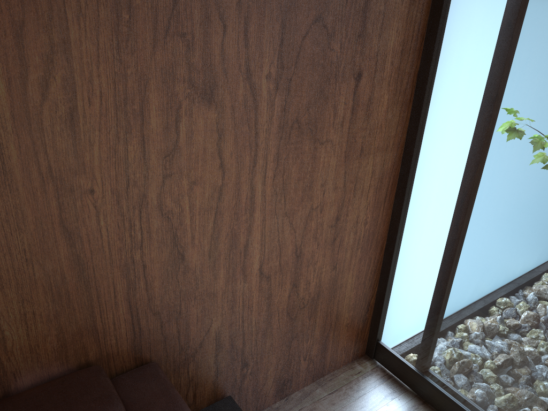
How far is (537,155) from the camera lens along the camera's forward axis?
1369 mm

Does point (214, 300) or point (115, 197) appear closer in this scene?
point (115, 197)

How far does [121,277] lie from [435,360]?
125 centimetres

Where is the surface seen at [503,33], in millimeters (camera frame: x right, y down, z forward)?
(642, -505, 1375)

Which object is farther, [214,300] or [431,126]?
[431,126]

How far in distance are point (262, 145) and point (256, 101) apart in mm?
129

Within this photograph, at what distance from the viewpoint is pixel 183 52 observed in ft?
3.56

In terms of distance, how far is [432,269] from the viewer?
176cm

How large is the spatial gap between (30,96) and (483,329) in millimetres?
1521

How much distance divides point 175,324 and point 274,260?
37 cm

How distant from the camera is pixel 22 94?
92 cm

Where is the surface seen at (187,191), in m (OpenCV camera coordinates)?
(-0.25, -0.04, 1.23)

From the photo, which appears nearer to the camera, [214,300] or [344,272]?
[214,300]

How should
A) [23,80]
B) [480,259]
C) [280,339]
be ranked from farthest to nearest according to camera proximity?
[280,339] → [480,259] → [23,80]

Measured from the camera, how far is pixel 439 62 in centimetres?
156

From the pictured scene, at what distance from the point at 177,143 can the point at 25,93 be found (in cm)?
35

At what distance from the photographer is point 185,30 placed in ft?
3.50

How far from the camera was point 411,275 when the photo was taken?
6.06 ft

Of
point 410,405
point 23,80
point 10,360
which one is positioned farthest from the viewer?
point 410,405

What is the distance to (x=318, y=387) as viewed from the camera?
195 cm

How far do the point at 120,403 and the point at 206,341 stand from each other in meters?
0.39

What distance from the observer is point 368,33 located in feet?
4.61

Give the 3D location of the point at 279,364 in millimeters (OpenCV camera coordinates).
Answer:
(-10, 585, 1774)
